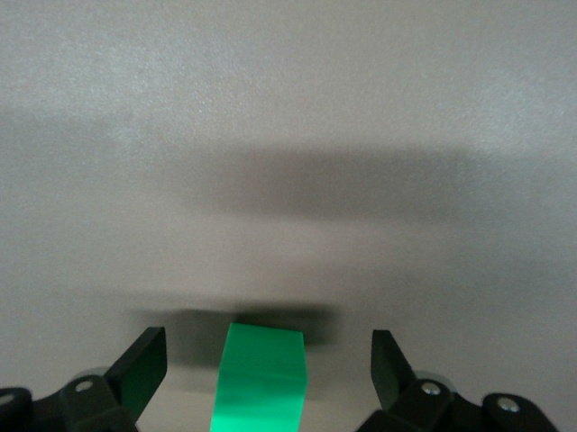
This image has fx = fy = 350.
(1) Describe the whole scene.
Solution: A bright green block sits on a plain greyish surface near the bottom of the view. Two black gripper fingers with visible screws are on either side of it, and soft shadows fall across the surface.
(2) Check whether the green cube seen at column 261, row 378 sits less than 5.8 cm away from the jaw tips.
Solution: yes
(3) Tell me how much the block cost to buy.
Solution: I can't tell what the block cost from the photo.
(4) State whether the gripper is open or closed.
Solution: It is open.
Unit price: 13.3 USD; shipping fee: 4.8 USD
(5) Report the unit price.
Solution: The unit price is 13.3 USD.
